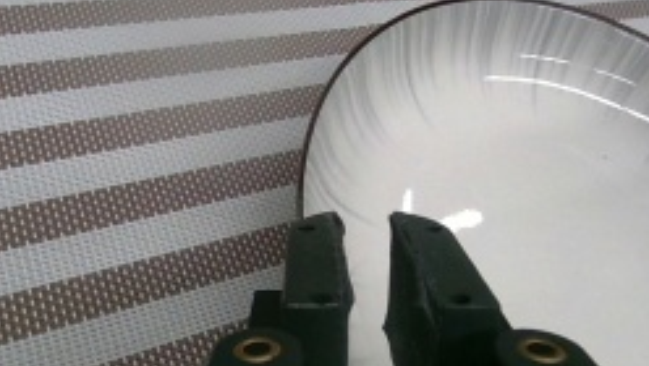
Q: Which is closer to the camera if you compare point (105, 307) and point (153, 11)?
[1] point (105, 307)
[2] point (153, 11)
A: 1
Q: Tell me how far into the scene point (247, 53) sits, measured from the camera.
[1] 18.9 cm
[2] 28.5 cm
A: 1
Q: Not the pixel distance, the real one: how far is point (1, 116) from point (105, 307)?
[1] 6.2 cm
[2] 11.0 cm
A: 1
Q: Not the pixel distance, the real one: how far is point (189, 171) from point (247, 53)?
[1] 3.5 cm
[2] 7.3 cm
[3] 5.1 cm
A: 3
